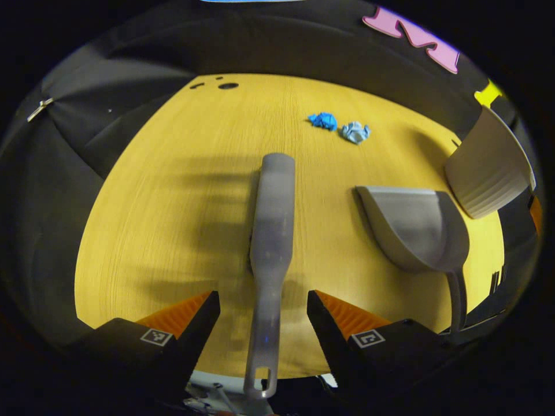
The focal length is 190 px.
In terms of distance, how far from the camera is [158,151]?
0.240m

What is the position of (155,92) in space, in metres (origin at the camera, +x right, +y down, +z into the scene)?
(-0.375, -0.424, 0.380)

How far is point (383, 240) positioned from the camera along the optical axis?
0.645ft

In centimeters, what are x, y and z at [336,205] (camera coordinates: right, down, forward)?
(7.7, -0.3, 23.1)

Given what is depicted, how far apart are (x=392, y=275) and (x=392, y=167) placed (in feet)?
0.695

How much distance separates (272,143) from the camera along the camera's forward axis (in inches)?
10.55

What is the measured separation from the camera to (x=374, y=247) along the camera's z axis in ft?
0.680

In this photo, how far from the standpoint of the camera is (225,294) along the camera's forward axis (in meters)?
0.158

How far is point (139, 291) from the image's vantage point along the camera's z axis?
0.462 ft

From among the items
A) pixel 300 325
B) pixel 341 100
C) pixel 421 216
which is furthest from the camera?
pixel 341 100

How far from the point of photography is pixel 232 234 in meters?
0.190

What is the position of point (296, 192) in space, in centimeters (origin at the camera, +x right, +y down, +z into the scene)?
(2.4, -2.2, 23.2)

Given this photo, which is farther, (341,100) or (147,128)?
(341,100)

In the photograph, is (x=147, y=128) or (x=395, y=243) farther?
(x=147, y=128)

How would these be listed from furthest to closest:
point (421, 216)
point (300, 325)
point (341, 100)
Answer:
point (341, 100)
point (421, 216)
point (300, 325)

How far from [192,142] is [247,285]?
0.807ft

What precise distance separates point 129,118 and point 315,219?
2.094ft

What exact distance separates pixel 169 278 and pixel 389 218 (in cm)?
28.4

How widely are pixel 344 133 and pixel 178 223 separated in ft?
1.010

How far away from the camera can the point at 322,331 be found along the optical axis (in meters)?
0.094

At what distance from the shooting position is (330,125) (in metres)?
0.295

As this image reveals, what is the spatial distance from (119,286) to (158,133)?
0.290 meters

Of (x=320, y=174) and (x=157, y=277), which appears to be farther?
(x=320, y=174)
